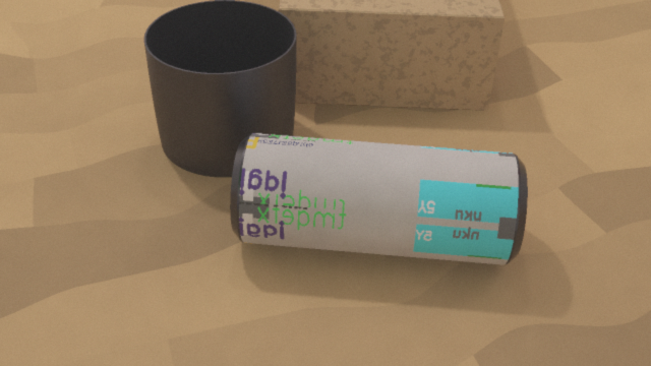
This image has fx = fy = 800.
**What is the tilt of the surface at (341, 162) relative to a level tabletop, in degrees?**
15°.

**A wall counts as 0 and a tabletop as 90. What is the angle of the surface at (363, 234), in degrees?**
0°.

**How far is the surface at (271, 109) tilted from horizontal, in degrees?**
89°.

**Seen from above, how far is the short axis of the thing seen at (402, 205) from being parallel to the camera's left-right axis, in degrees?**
85°.

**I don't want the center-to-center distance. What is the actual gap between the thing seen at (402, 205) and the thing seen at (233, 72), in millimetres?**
17 mm.

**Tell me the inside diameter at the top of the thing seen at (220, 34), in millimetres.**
78 mm.

